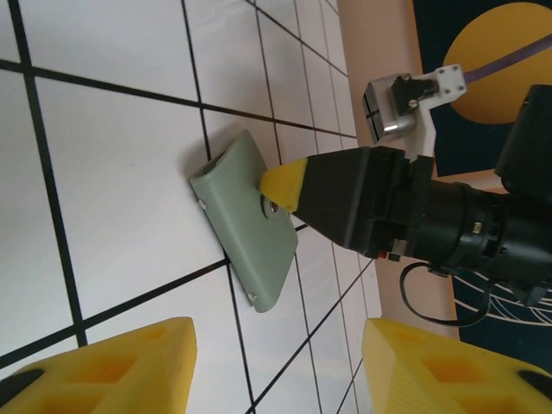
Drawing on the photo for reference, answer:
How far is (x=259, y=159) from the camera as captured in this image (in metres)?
0.245

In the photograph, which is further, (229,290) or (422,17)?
(422,17)

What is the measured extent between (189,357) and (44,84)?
0.387 ft

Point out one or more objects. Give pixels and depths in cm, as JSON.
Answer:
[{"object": "sage-green card holder", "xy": [246, 224], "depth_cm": 21.7}, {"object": "tiled bench", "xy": [112, 147], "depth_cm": 15.5}]

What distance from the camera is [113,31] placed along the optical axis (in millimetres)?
162

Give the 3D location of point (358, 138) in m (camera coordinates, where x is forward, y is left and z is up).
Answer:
(0.577, -0.142, 0.119)

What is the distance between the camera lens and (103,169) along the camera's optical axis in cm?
15.0

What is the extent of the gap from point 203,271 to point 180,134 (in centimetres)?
8.1

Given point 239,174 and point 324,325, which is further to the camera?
point 324,325

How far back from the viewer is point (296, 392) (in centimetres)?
28.3

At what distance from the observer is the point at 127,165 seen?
6.35 inches

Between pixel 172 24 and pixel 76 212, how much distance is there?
0.128m

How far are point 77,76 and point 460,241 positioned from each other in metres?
0.225

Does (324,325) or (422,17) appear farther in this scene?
(422,17)

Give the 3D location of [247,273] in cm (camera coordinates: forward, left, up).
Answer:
(21.9, 1.7, -4.2)

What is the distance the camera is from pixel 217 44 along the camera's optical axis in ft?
0.784

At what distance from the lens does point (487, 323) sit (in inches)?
22.43

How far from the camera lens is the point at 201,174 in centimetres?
19.2
